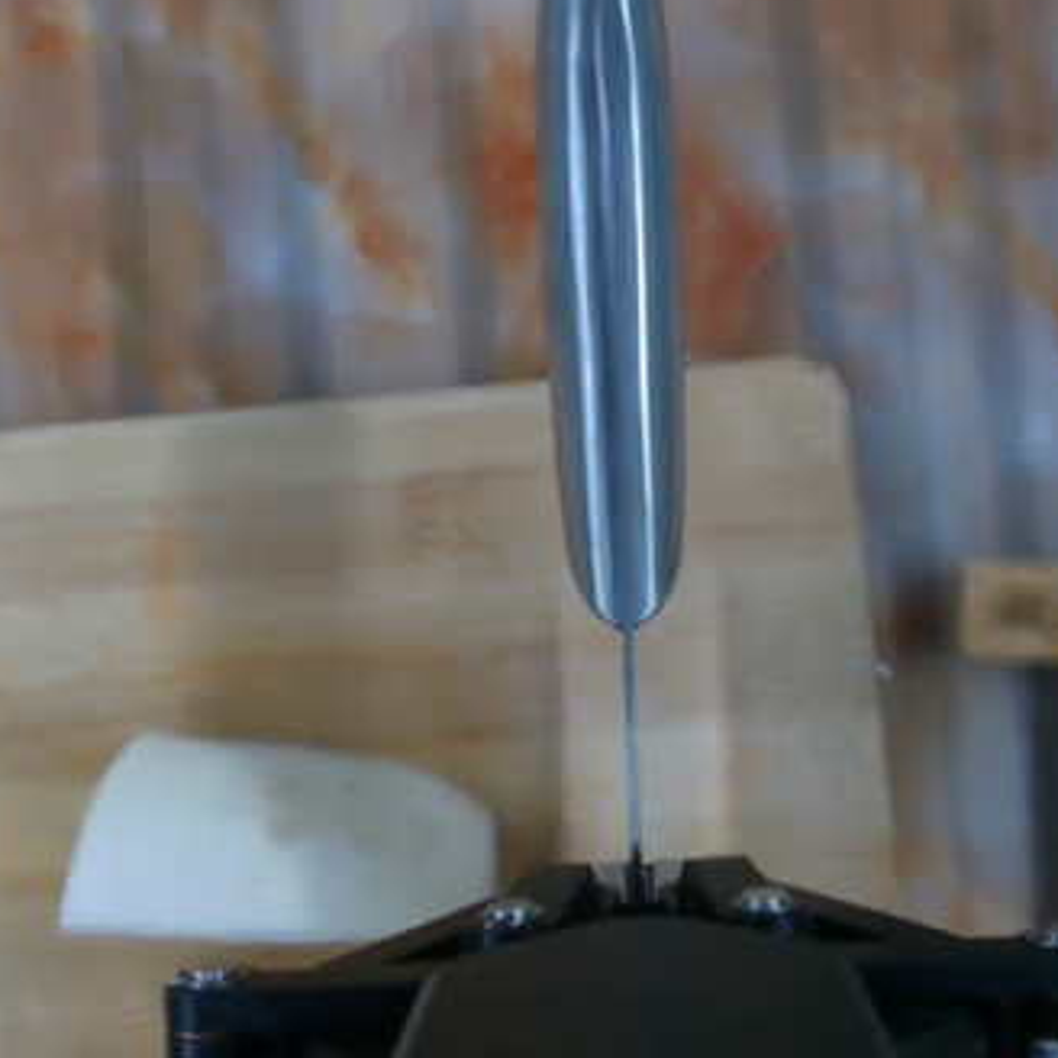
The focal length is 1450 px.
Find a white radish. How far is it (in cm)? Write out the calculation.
Pixel: (256, 843)
Edge pixels: (83, 832), (495, 858)
Size in pixels = sqrt((495 - 83)**2 + (858 - 832)**2) = 413 px
Real size ~ 8.1 cm
Distance = focal length * real size / size in pixels = 1450 * 8.1 / 413 = 28.4 cm
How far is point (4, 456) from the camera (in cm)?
32.6
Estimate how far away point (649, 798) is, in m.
0.315
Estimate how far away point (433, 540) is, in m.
0.321
